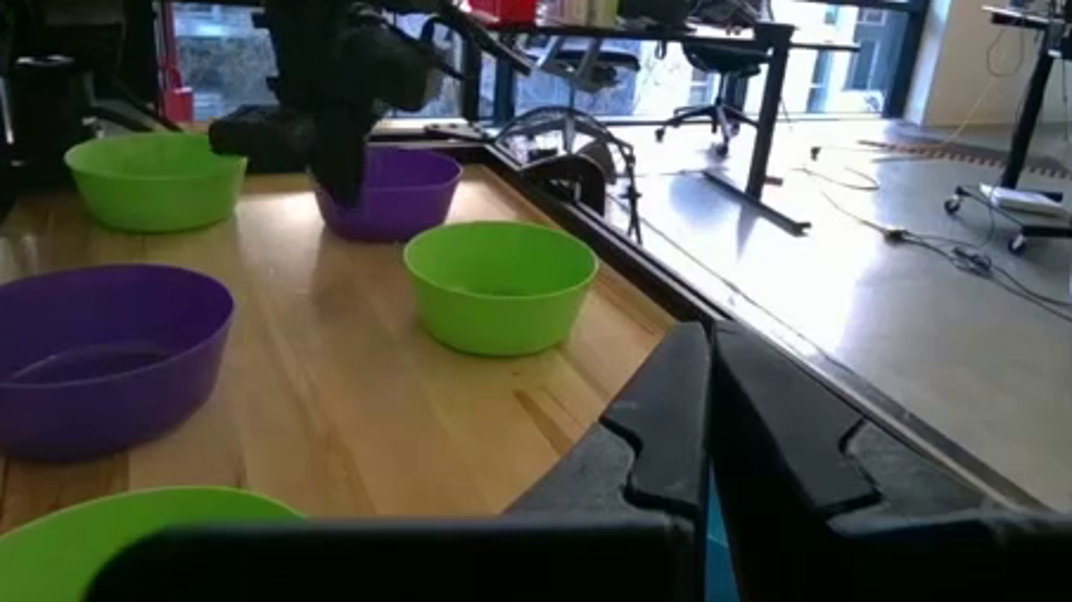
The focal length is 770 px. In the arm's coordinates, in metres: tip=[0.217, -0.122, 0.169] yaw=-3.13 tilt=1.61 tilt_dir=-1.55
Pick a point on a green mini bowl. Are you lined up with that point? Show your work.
Green mini bowl: pixel (1, 600)
Spot straight below the gripper: below the image
Gap right in the image: about -0.185 m
Gap up in the image: about 0.079 m
Image right, in the arm's axes = (cos(yaw), sin(yaw)) = (cos(-3.13), sin(-3.13)) = (-1.000, -0.012)
Image up, in the arm's axes = (-sin(yaw), cos(yaw)) = (0.012, -1.000)
Move = gap right * image right + gap up * image up = -0.185 * (-1.000, -0.012) + 0.079 * (0.012, -1.000) = (0.186, -0.077) m
New position = tip + move = (0.217, -0.122) + (0.186, -0.077) = (0.403, -0.199) m
Length of the move = sqrt(0.186^2 + (-0.077)^2) = 0.201 m
Lined up (within 0.02 m)? 0.201 >= 0.02, so no
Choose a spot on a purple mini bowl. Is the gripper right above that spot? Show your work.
Purple mini bowl: pixel (69, 354)
Spot straight below the gripper: below the image
Gap right in the image: about -0.286 m
Gap up in the image: about 0.247 m
Image right, in the arm's axes = (cos(yaw), sin(yaw)) = (cos(-3.13), sin(-3.13)) = (-1.000, -0.012)
Image up, in the arm's axes = (-sin(yaw), cos(yaw)) = (0.012, -1.000)
Move = gap right * image right + gap up * image up = -0.286 * (-1.000, -0.012) + 0.247 * (0.012, -1.000) = (0.289, -0.244) m
New position = tip + move = (0.217, -0.122) + (0.289, -0.244) = (0.506, -0.366) m
Length of the move = sqrt(0.289^2 + (-0.244)^2) = 0.378 m
Lined up (within 0.02 m)? 0.378 >= 0.02, so no
